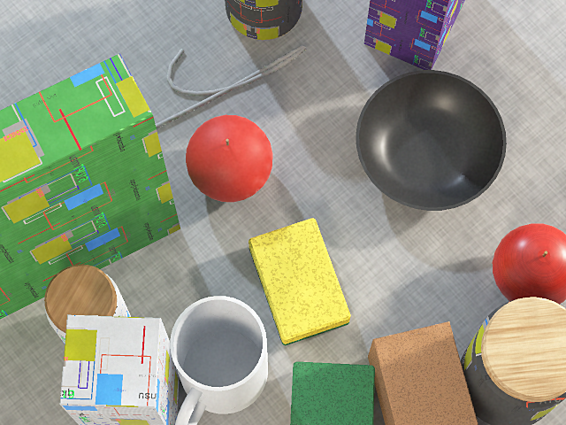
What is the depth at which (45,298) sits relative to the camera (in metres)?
1.067

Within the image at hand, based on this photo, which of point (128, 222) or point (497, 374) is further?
point (128, 222)

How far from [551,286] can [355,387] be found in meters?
0.187

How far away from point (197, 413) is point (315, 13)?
1.327 ft

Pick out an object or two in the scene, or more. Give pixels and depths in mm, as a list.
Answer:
- bowl (431,140): 1230 mm
- mug (218,357): 1166 mm

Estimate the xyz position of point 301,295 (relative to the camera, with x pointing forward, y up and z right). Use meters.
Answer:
(1.161, -0.073, 0.016)

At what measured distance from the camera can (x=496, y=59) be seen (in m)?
1.259

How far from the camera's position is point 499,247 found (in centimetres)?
115.4

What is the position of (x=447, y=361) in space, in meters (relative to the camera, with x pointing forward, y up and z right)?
(1.095, -0.123, 0.136)

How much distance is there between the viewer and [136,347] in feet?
3.201

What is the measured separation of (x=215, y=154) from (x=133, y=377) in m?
0.257

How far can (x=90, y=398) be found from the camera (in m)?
0.964

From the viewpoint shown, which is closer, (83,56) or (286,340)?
(286,340)

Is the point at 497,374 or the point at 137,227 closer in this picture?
the point at 497,374

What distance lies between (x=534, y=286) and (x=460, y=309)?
0.273 feet

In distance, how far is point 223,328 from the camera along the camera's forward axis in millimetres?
1168

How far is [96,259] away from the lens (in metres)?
1.167

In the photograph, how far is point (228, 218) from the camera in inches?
47.64
